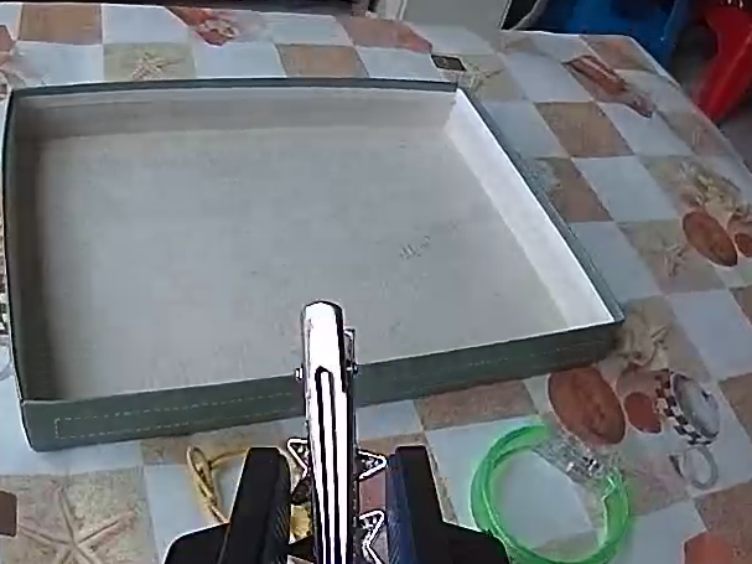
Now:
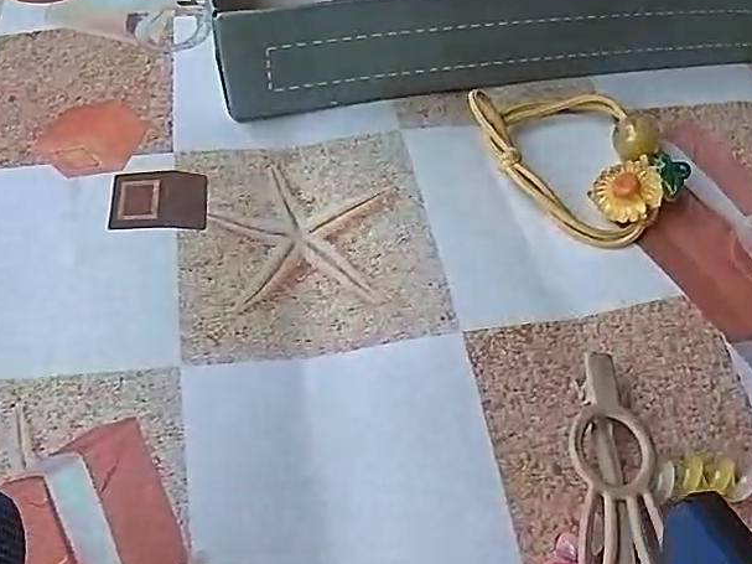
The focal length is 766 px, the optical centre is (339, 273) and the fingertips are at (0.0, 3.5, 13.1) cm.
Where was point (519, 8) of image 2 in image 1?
[227, 394]
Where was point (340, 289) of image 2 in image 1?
out of view
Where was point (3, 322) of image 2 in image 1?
out of view
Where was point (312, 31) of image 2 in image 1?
[83, 411]
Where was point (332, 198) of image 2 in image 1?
[96, 518]
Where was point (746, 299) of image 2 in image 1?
out of view
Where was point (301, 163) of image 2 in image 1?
[76, 487]
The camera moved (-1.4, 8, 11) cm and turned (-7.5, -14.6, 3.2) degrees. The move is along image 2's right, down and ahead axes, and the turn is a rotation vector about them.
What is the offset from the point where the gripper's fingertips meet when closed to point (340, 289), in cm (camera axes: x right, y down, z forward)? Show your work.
In image 1: out of view, so can't triangulate
Estimated depth ≈ 17.6 cm
Right of the camera = (x − centre x) × depth ÷ focal length = (340 − 339) × 17.6 ÷ 766 = 0.0 cm
Down from the camera = (y − centre y) × depth ÷ focal length = (289 − 273) × 17.6 ÷ 766 = 0.4 cm
Offset = (right, down, depth) − fingertips = (0.0, 0.4, 17.6) − (0.0, 3.5, 13.1) = (0.0, -3.1, 4.5) cm
Is that point where the fingertips would close? no
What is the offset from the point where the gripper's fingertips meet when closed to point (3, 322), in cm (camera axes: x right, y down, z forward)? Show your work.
In image 1: out of view, so can't triangulate
Estimated depth ≈ 16.5 cm
Right of the camera ≈ -7.8 cm
Down from the camera ≈ 1.1 cm
Offset = (right, down, depth) − fingertips = (-7.8, 1.1, 16.5) − (0.0, 3.5, 13.1) = (-7.8, -2.4, 3.4) cm
Is that point where the fingertips would close? no
